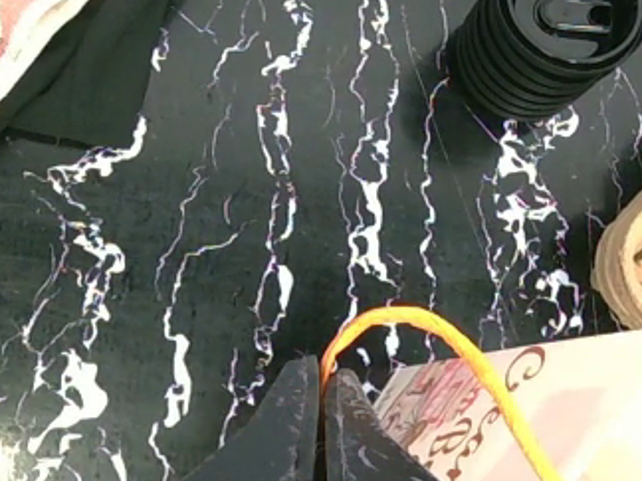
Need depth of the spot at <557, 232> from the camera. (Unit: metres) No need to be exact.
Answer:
0.51 metres.
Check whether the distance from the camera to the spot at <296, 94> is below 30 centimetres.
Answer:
No.
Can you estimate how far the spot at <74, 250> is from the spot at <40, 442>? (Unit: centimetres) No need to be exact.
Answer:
11 centimetres.
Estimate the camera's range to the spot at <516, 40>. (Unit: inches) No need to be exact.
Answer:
17 inches.
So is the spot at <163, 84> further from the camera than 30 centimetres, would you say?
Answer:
Yes.
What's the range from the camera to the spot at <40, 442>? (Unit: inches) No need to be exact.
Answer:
17 inches.
